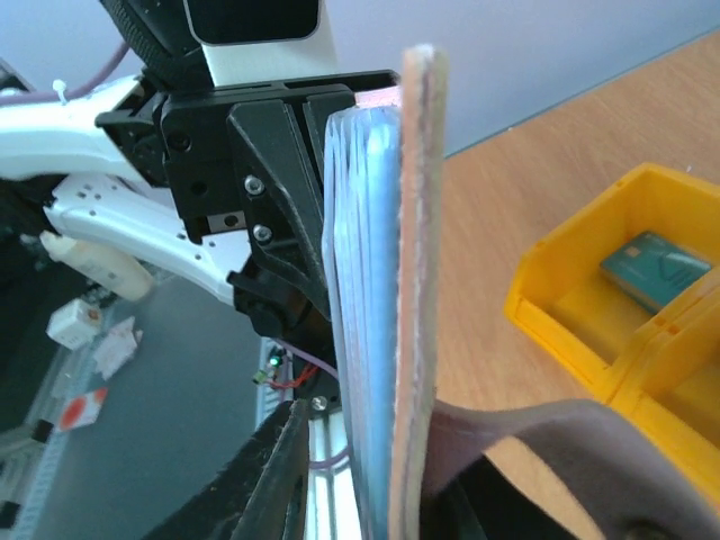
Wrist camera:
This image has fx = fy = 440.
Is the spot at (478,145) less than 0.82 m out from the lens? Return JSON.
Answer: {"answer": true}
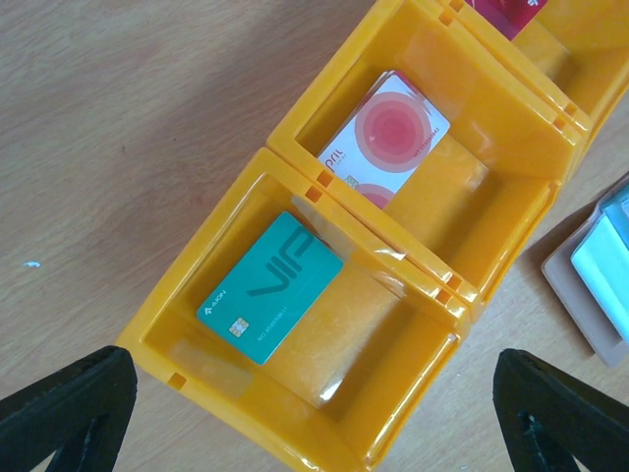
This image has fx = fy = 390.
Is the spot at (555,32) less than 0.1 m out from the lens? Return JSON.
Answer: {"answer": false}
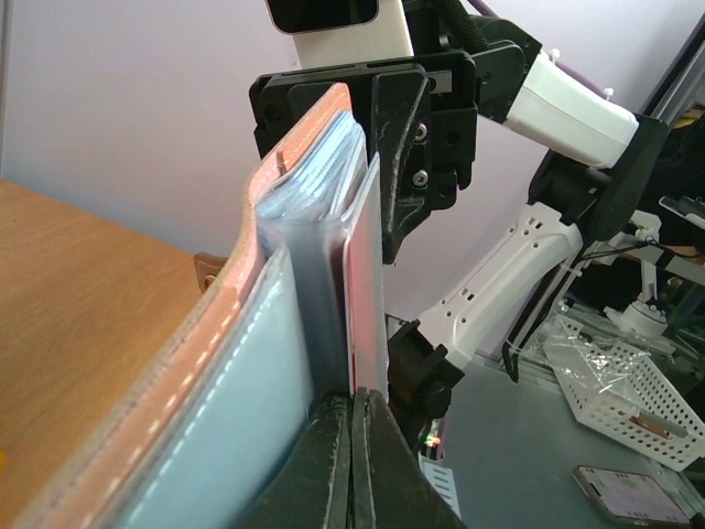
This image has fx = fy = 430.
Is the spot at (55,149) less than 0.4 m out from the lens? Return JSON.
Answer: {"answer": false}
